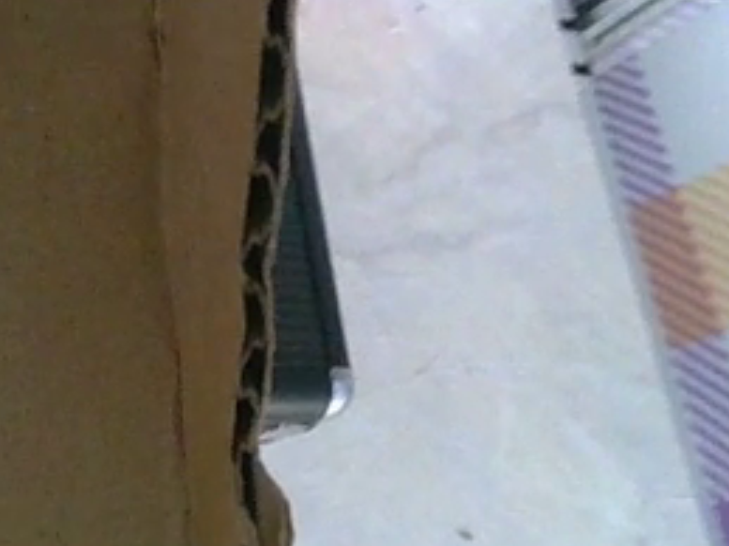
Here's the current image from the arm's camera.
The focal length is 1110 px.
Depth to the point at (378, 482), please. Reply in plain English.
=> In camera coordinates, the point at (378, 482) has a depth of 44.7 cm.
Identify the one closer to the camera: the point at (254, 341) or the point at (330, 26). Reply in plain English.
=> Of the two, the point at (254, 341) and the point at (330, 26), the one nearest the camera is the point at (254, 341).
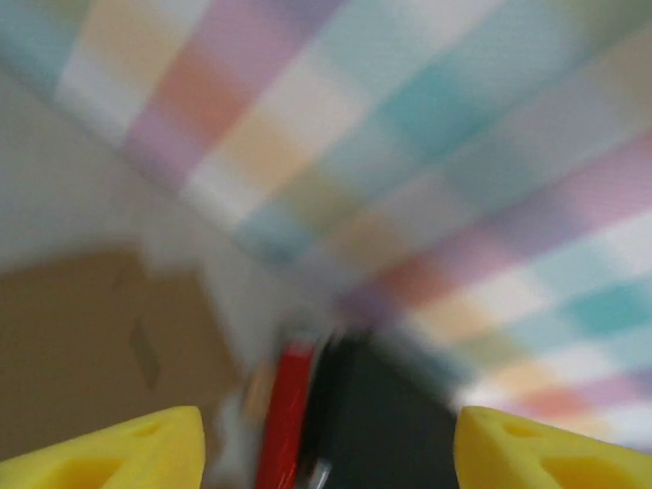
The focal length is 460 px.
Depth to the point at (116, 128), please. Reply in plain English.
=> In camera coordinates, the point at (116, 128) has a depth of 55.4 cm.
Identify the one closer to the camera: the point at (543, 369) or the point at (371, 187). Reply in plain English.
=> Of the two, the point at (543, 369) and the point at (371, 187), the one nearest the camera is the point at (371, 187).
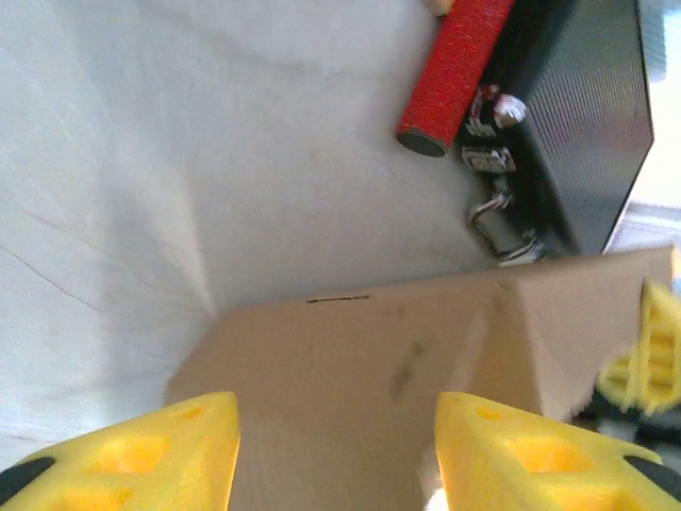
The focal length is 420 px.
Depth to the point at (586, 147), please. Reply in plain English.
=> In camera coordinates, the point at (586, 147) has a depth of 36.9 cm.
Identify the one closer to the camera: the point at (430, 265) or the point at (309, 428). Reply in plain English.
=> Of the two, the point at (430, 265) and the point at (309, 428), the one nearest the camera is the point at (309, 428).
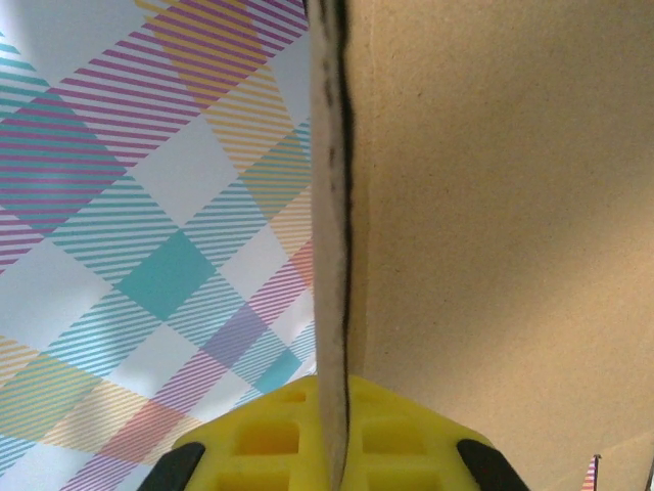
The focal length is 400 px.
Depth to the point at (293, 353), please. Reply in plain English.
=> In camera coordinates, the point at (293, 353) has a depth of 73.1 cm.
Identify the one closer to the camera: the point at (506, 55) or the point at (291, 211). Reply in plain English.
=> Of the two, the point at (506, 55) and the point at (291, 211), the one nearest the camera is the point at (506, 55).
